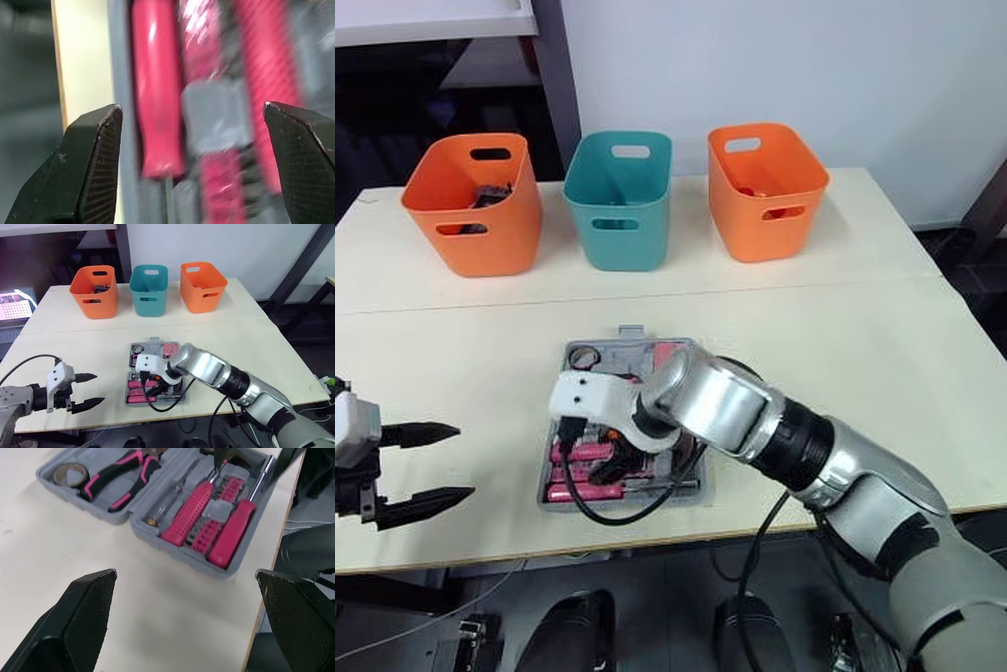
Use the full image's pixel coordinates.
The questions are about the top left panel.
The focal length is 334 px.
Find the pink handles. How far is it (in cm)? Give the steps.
Position in the image: (156, 78)
Endpoints: (135, 82), (181, 80)
Apparent size = sqrt((181 - 135)^2 + (82 - 80)^2) = 46 px
Real size ≈ 2.3 cm
Depth = focal length * real size / apparent size = 334 * 2.3 / 46 = 16.7 cm
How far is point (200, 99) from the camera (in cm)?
15.6
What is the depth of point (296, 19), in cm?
16.1
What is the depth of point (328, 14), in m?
0.16
